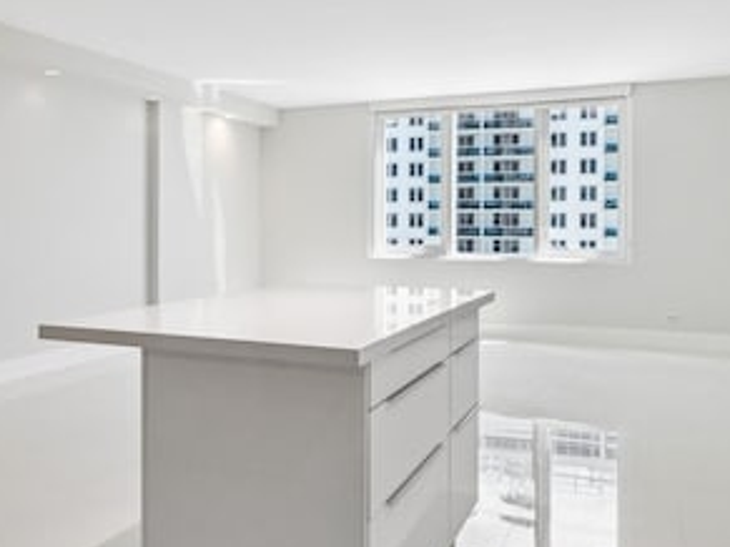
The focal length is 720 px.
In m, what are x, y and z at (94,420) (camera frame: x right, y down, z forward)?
(-1.65, 0.88, 4.30)

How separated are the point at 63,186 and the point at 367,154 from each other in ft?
12.3

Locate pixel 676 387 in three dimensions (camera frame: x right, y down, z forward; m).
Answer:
(2.20, 0.80, 5.43)

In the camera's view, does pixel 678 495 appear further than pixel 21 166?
No

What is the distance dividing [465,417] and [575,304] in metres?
5.41

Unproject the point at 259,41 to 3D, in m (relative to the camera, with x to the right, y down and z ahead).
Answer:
(-0.83, -1.80, 5.42)

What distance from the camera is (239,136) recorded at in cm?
843

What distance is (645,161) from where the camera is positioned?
7370mm

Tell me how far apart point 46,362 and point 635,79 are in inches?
235

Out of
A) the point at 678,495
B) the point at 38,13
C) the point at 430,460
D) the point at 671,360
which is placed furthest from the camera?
the point at 671,360

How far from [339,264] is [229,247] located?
134 centimetres

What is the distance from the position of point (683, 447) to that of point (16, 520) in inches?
128

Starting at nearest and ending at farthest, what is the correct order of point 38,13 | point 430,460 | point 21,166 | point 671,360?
point 430,460
point 38,13
point 21,166
point 671,360

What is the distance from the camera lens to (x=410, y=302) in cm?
237

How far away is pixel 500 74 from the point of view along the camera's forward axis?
6.75m

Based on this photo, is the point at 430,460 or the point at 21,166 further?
the point at 21,166

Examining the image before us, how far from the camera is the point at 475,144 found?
26.9 ft

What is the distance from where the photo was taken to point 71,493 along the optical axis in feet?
10.3

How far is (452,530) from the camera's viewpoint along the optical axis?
2451 mm

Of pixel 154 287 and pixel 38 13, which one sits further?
pixel 154 287

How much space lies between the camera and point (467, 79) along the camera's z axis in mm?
6982

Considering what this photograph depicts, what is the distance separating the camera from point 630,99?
735 cm

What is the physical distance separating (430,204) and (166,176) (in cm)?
308
